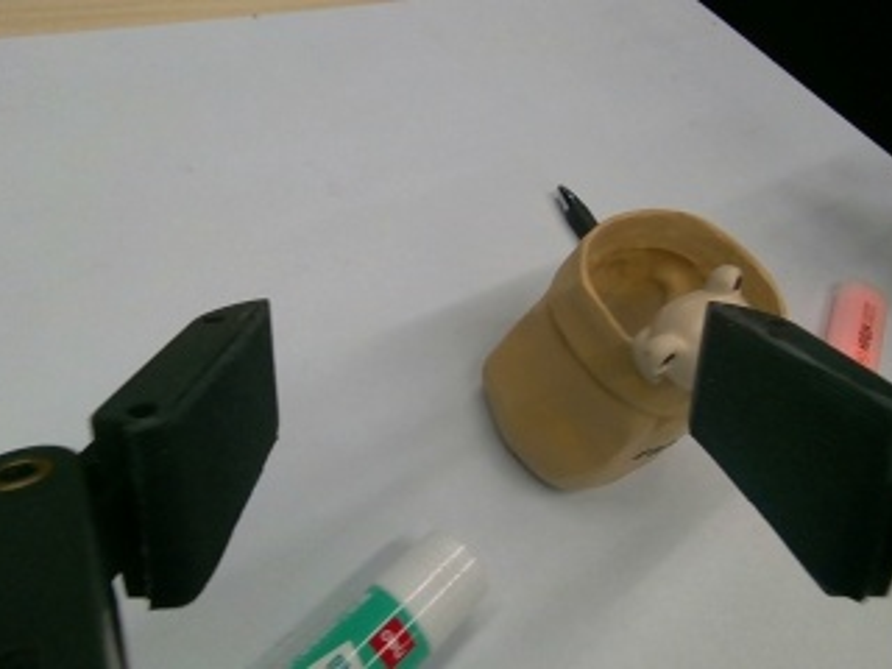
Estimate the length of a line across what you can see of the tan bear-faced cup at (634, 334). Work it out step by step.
True size ≈ 10.7 cm
Edge pixels: (527, 463), (720, 232)
Size in pixels = sqrt((720 - 527)^2 + (463 - 232)^2) = 301 px
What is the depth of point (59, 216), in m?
0.239
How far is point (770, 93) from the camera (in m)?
0.463
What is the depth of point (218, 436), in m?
0.078
